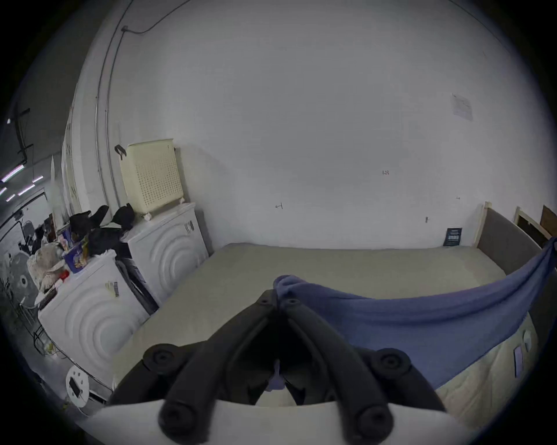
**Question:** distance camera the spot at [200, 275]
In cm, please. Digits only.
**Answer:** 84.7

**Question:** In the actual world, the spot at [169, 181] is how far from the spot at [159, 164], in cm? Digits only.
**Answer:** 14.9

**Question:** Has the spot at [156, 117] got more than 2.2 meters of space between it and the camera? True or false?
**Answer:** false

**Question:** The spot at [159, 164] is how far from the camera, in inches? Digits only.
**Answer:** 34.0

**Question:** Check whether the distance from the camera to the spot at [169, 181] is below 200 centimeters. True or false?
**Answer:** true

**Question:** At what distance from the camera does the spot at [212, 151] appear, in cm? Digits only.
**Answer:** 100.3

